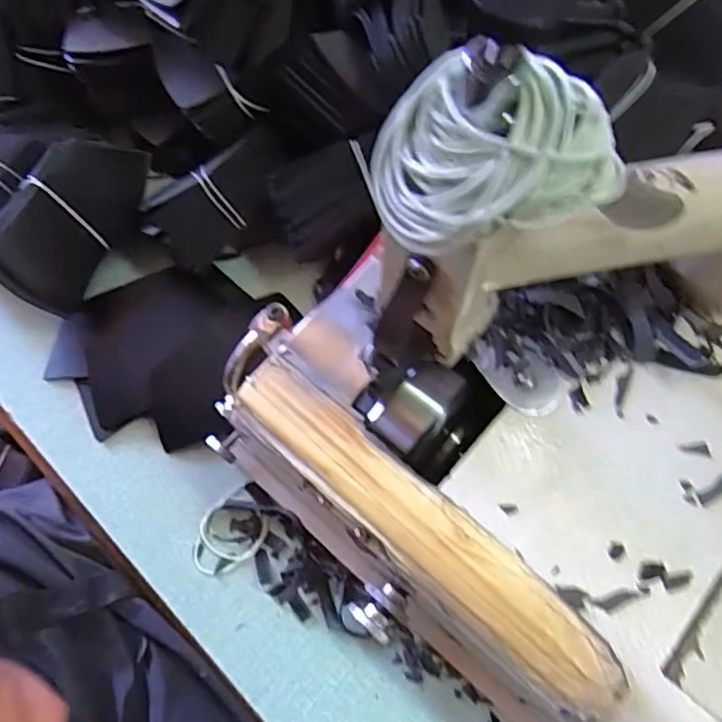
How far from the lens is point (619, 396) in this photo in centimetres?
32.5

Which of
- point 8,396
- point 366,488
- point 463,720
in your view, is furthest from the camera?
point 8,396

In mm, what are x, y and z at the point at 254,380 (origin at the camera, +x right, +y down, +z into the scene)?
(-62, 12, 337)

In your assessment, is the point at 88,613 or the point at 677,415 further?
the point at 88,613

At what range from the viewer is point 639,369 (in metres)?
0.331

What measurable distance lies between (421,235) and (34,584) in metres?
0.389

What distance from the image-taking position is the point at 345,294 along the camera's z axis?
35.9cm

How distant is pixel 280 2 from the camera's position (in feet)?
1.380

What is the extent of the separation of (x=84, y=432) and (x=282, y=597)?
0.676 ft

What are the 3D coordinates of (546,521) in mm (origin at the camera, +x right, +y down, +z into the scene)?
(95, 83, 300)

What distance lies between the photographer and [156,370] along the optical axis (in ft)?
1.565

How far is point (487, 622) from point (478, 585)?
0.019 meters

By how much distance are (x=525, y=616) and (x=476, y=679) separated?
145 millimetres

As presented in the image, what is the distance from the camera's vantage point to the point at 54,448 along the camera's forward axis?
0.462 m

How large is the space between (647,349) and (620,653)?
6.35 inches

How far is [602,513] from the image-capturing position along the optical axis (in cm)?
30.2

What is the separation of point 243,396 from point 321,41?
251 millimetres

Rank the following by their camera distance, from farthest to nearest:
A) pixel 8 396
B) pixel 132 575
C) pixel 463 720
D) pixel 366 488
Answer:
pixel 8 396 → pixel 132 575 → pixel 463 720 → pixel 366 488

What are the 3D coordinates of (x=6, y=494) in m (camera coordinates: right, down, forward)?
(-0.292, 0.110, 0.480)

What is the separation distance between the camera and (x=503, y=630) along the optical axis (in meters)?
0.288

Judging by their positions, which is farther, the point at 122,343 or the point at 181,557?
the point at 122,343

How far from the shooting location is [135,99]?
50.4 cm

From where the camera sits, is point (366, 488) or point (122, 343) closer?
point (366, 488)
